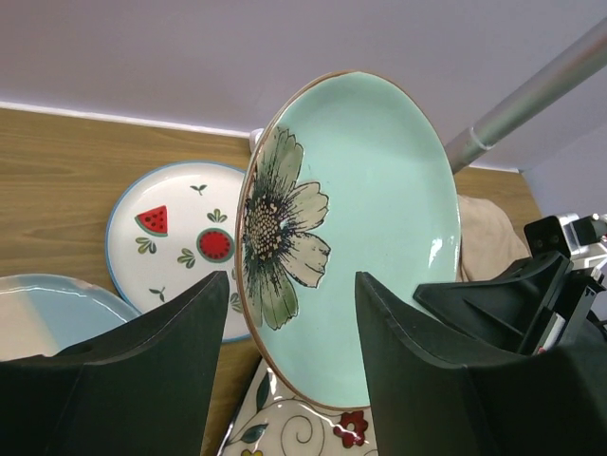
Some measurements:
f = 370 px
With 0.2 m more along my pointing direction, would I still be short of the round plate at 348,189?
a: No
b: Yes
a
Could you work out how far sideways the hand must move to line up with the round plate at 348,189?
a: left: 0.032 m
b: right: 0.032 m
b
